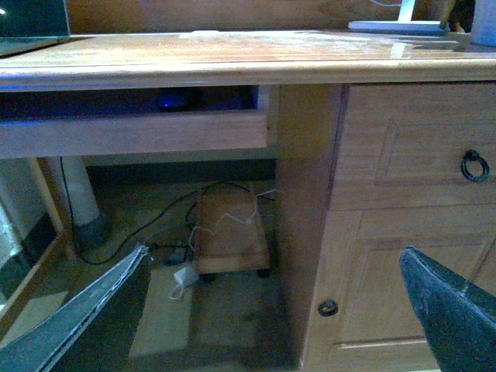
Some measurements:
Input: fingertips to the mouse at column 174, row 100 under 50 centimeters? Write 1 for yes and 0 for no.
Output: 1
Input: do i go right to grab the tray at column 132, row 132? Write 1 for yes and 0 for no.
Output: 0
